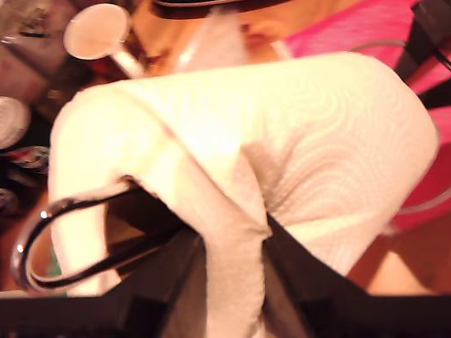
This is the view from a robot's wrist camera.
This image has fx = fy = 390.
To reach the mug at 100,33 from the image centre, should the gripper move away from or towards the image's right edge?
away from

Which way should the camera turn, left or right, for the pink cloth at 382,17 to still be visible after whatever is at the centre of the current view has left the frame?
right

